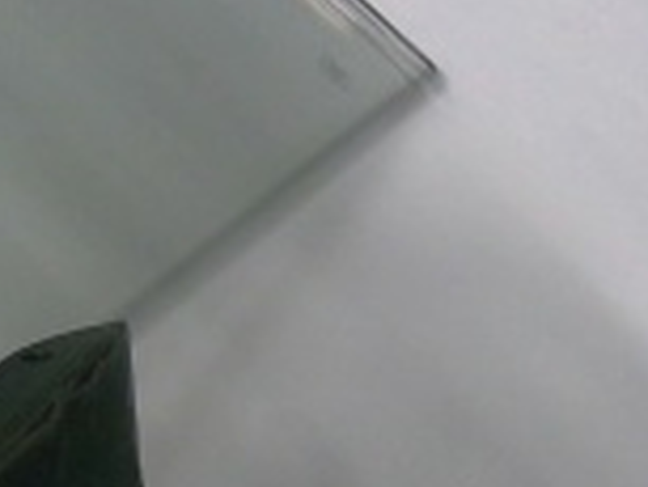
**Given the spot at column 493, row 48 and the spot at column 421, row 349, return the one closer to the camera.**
spot at column 421, row 349

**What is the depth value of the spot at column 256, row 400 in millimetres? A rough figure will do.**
158

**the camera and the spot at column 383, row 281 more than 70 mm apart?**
yes

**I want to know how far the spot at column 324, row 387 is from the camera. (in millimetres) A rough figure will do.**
161

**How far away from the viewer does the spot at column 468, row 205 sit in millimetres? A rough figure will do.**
181

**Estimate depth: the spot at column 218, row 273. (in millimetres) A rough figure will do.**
165

